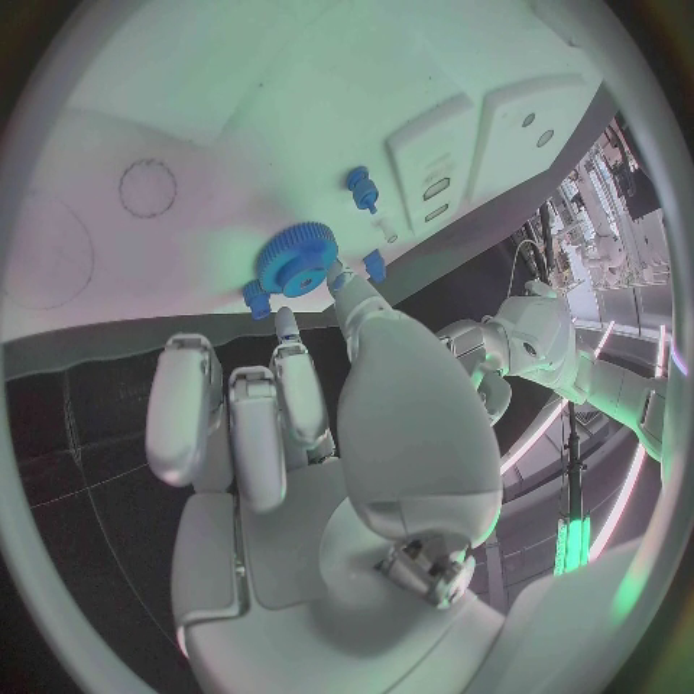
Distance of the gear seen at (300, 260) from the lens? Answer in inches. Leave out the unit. 4.7
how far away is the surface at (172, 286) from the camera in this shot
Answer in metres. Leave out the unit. 0.093
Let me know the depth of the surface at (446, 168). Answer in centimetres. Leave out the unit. 10.1
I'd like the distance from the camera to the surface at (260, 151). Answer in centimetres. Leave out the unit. 5.9
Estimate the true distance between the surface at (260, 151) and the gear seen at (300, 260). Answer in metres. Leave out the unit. 0.065
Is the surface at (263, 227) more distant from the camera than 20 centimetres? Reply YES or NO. NO
